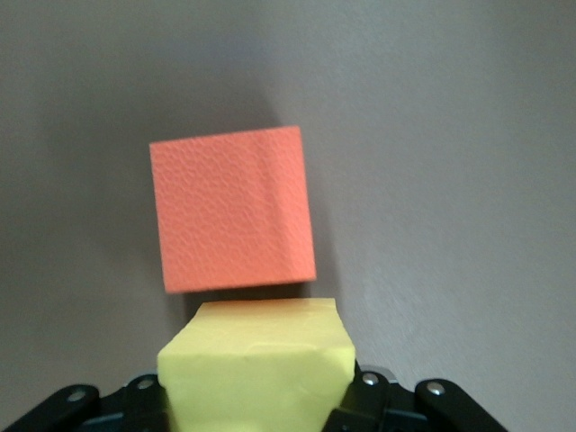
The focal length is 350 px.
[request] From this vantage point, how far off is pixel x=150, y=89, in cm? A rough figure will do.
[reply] Roughly 20 centimeters from the viewpoint.
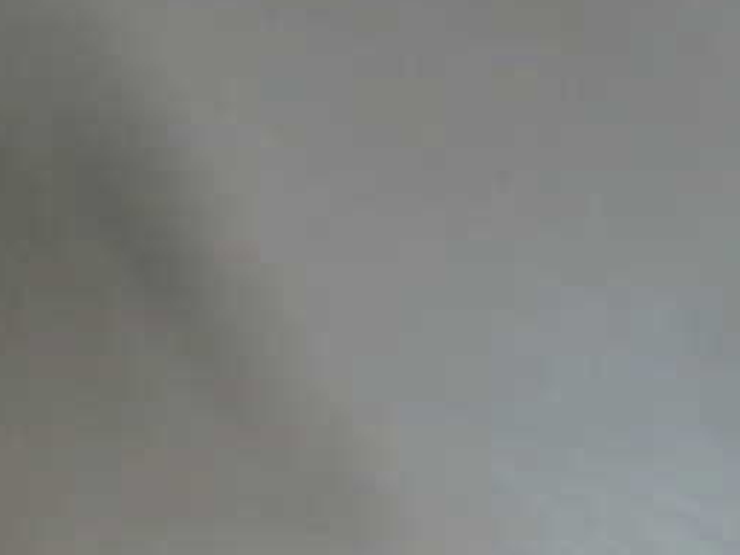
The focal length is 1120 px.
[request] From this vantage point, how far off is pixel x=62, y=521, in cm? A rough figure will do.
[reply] Roughly 30 centimeters from the viewpoint.
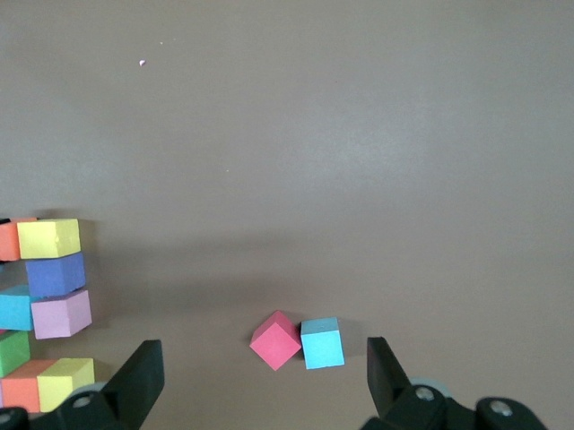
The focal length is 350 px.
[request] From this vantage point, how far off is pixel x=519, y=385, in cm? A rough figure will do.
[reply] Roughly 60 centimeters from the viewpoint.
